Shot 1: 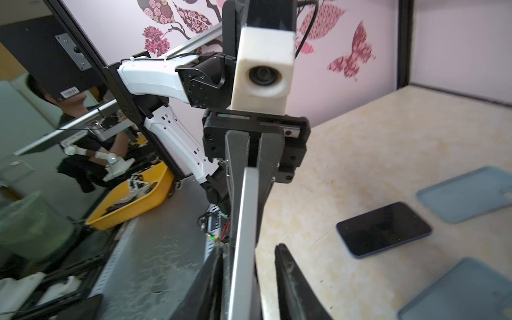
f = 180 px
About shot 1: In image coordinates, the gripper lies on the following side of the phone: left.
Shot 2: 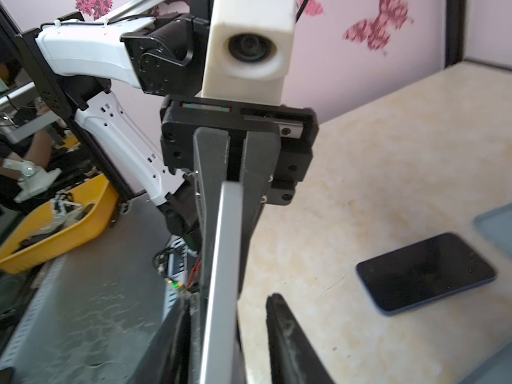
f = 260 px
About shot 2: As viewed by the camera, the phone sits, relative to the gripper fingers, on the right.
